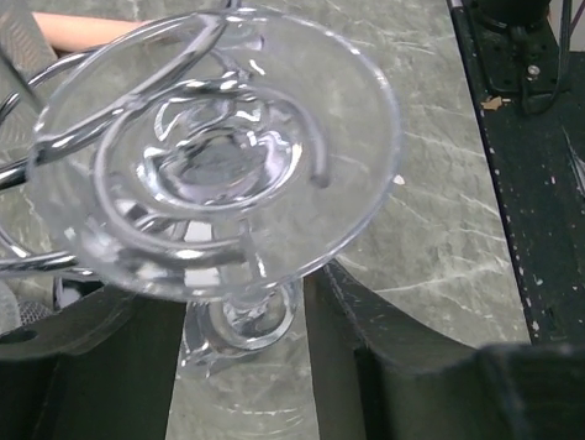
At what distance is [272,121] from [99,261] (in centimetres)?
4.3

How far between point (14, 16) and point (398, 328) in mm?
230

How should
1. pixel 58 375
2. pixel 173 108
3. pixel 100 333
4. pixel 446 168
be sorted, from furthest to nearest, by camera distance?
1. pixel 446 168
2. pixel 173 108
3. pixel 100 333
4. pixel 58 375

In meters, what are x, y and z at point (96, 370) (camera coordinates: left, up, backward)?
(0.028, -0.022, -0.069)

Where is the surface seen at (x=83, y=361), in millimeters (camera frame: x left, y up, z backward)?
(28, -19, -64)

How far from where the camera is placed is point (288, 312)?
33.3 cm

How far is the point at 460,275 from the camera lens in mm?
351

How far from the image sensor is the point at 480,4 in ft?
1.479

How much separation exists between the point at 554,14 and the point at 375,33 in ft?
0.547

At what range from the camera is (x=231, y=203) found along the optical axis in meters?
0.090

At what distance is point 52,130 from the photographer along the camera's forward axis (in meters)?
0.091

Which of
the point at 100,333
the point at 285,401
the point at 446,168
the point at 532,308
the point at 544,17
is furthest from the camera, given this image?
the point at 544,17

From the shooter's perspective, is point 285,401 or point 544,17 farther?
point 544,17

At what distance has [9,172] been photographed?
9.3cm

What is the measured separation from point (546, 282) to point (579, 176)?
0.314ft

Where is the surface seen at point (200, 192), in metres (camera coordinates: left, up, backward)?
(0.018, 0.005, -0.092)

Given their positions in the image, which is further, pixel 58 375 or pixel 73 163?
pixel 73 163

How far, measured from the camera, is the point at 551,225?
0.367 metres

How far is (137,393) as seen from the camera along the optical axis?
9.2 centimetres

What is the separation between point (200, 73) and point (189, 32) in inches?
0.43

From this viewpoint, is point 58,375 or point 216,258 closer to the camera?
point 58,375

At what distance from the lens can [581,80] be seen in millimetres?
427

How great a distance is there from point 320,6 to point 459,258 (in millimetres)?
290
